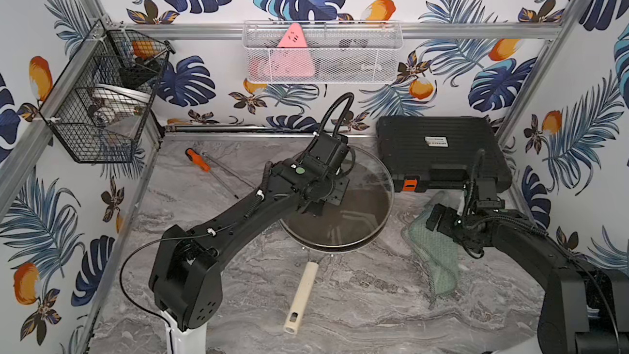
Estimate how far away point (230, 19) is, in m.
0.931
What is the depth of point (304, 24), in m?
0.943
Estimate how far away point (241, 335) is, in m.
0.839
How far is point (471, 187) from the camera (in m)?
0.746
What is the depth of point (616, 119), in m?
0.793
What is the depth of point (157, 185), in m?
1.116
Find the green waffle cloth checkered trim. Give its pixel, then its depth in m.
(438, 253), 0.944 m
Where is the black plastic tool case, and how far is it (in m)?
(425, 152), 1.113 m
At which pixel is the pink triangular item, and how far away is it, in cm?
(291, 58), 93.4 cm
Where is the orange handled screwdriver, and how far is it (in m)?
(191, 153), 1.161 m
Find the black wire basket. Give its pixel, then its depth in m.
(98, 110), 0.852 m
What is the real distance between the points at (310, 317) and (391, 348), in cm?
19.7
